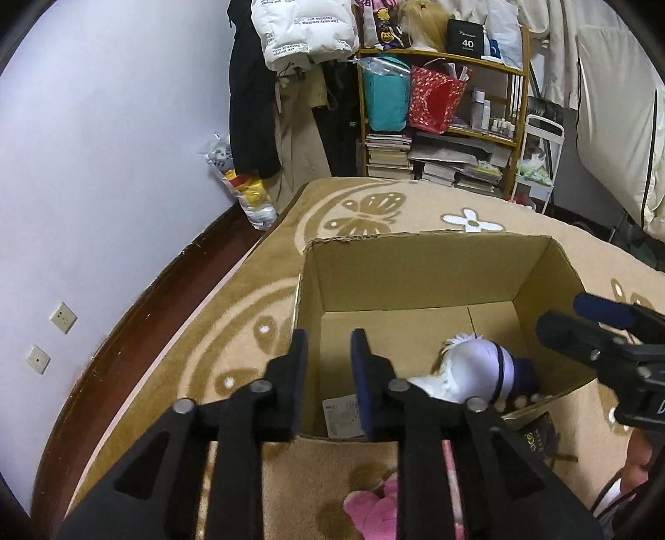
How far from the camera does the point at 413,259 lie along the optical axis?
211 millimetres

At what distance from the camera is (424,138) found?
95.9 cm

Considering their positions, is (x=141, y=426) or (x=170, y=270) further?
(x=170, y=270)

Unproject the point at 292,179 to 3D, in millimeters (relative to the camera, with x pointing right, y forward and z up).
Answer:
(-160, 1064, 403)

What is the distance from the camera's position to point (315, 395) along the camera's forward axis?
0.210m

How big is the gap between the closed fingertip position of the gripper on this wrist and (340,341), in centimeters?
12.9

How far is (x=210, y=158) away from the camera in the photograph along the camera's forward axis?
878 mm

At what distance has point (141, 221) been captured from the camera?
76.4cm

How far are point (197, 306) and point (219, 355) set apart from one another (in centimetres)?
79.0

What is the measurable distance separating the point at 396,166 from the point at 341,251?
3.160 ft

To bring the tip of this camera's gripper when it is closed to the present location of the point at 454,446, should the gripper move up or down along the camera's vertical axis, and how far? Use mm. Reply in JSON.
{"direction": "down", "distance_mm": 20}

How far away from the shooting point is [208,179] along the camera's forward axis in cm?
99.8

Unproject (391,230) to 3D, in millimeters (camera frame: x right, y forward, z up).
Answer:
(95, 382, 62)

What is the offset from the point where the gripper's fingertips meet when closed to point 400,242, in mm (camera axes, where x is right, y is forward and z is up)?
(57, 67, 58)

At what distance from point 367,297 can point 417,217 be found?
0.217 metres

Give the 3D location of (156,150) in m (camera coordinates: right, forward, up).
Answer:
(-0.644, 0.721, 0.454)

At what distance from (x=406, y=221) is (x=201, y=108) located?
97.9 centimetres

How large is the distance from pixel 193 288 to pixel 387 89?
112.1 centimetres

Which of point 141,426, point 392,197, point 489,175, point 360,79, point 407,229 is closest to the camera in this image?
point 141,426

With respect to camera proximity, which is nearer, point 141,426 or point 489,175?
point 141,426

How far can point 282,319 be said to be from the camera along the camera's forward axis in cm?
29.9

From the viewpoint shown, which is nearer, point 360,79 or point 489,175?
point 360,79

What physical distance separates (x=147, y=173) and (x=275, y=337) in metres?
0.872

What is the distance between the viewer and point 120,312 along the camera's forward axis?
75.0 centimetres

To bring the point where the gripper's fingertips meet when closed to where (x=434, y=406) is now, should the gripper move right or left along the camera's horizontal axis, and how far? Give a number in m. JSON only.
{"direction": "right", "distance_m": 0.033}

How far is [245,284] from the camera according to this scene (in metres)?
0.346

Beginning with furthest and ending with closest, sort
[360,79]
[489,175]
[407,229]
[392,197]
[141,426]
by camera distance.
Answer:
1. [489,175]
2. [360,79]
3. [392,197]
4. [407,229]
5. [141,426]
